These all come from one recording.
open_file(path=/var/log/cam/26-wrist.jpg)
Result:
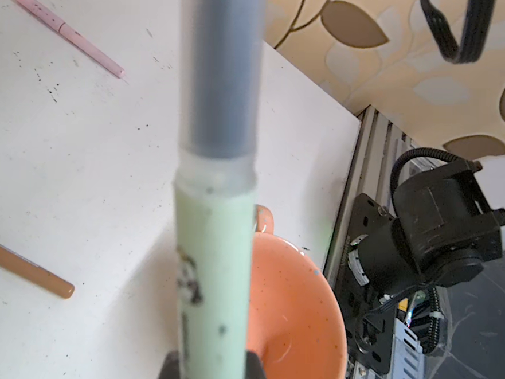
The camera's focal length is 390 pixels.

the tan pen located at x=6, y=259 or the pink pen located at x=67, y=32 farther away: pink pen
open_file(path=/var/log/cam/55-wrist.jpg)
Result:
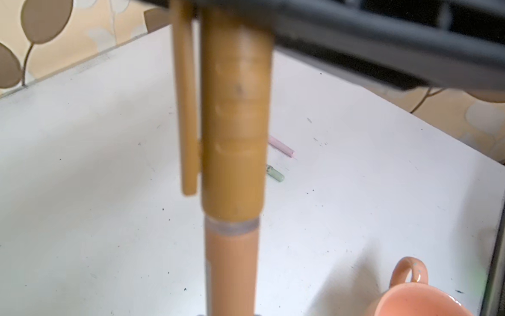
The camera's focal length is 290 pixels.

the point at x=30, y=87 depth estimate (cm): 46.1
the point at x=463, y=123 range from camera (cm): 60.7
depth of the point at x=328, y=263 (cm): 36.6
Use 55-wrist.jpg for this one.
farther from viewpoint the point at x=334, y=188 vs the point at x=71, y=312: point at x=334, y=188
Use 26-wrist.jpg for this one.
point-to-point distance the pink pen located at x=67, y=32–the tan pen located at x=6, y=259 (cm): 24.3
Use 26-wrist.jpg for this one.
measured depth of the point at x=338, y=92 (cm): 68.7
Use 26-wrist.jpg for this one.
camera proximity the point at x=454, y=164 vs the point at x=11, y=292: point at x=11, y=292
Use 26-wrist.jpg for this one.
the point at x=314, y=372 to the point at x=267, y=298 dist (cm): 6.6
